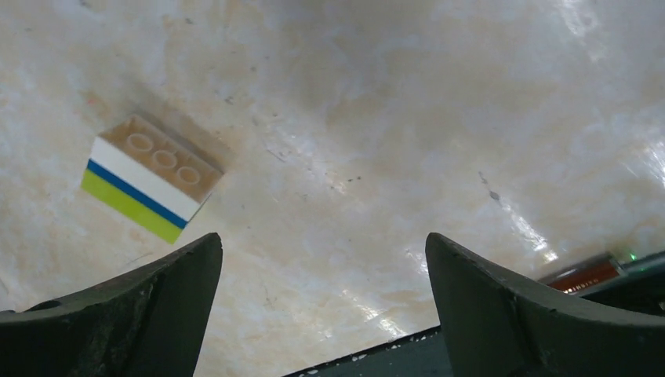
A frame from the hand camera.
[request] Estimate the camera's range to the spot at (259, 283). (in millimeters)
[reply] approximately 275 mm
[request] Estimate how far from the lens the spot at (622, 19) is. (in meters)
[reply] approximately 0.131 m
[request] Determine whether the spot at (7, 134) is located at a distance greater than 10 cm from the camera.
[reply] yes
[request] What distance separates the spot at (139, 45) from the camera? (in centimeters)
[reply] approximately 17.7 cm
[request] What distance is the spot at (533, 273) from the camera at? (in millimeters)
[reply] approximately 211 mm
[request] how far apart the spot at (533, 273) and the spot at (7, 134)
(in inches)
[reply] approximately 14.4 in
